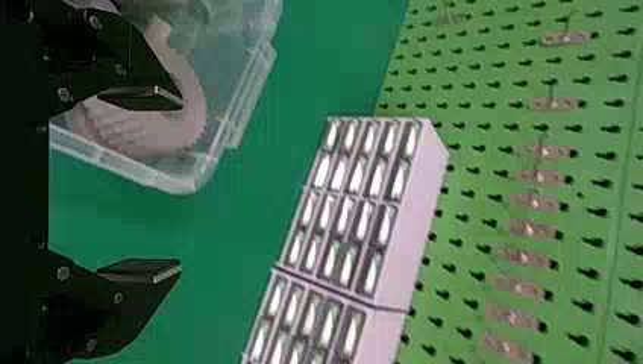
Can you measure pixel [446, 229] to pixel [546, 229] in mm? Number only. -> 165
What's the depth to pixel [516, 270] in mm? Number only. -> 552
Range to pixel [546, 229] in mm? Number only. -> 549
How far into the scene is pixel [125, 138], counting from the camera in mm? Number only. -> 297
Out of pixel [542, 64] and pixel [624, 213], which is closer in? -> pixel [624, 213]
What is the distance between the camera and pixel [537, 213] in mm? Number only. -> 566
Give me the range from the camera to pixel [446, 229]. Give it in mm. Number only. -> 641
